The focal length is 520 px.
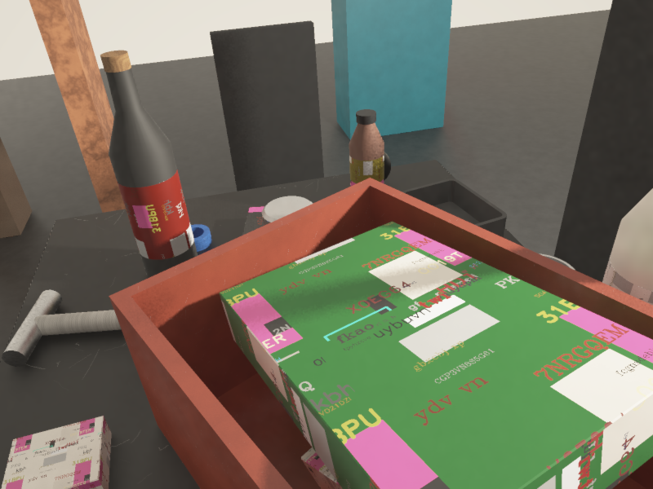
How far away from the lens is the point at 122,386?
57.3 centimetres

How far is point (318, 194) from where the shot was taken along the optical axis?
3.003 ft

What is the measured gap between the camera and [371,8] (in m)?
2.518

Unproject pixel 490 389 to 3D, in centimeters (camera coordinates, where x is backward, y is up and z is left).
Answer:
(-30.2, -8.4, -9.5)

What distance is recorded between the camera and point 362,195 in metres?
0.567

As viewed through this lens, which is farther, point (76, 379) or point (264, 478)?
point (76, 379)

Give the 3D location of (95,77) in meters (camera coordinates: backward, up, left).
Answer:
(-1.612, 0.520, 0.717)

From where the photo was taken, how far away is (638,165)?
0.934 metres

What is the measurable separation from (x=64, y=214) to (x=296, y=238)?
216.6cm

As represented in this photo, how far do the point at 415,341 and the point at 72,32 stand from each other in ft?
4.820

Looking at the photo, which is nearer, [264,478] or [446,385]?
[264,478]

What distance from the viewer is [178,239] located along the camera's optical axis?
2.296 ft

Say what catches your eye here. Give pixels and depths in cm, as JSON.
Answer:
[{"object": "bottle", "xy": [146, 174], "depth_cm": 63.5}]

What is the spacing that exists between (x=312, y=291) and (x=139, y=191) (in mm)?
320

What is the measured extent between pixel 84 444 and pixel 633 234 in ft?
1.692

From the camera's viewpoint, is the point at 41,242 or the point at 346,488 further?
the point at 41,242

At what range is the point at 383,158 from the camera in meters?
0.807

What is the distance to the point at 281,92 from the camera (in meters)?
2.170
